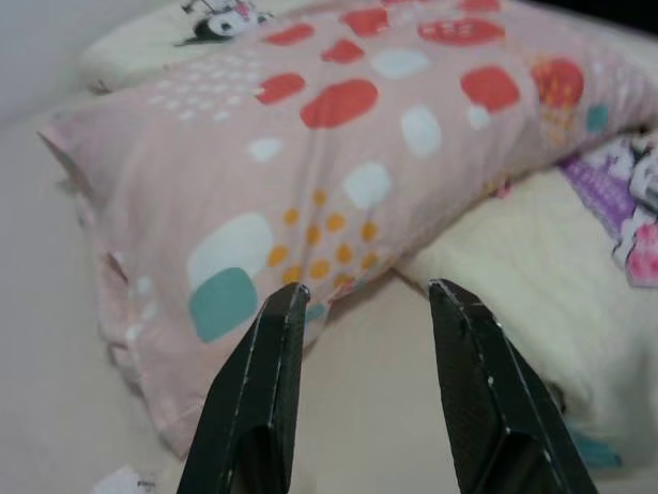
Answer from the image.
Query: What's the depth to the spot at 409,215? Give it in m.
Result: 0.377 meters
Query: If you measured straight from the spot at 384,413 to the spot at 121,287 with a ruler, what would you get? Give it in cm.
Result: 25.8 centimeters
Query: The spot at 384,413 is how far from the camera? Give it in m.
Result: 0.372 meters
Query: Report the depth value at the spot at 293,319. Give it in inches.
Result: 3.6 inches
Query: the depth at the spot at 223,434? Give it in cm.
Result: 6.5 centimeters
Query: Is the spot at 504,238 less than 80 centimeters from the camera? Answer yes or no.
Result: Yes
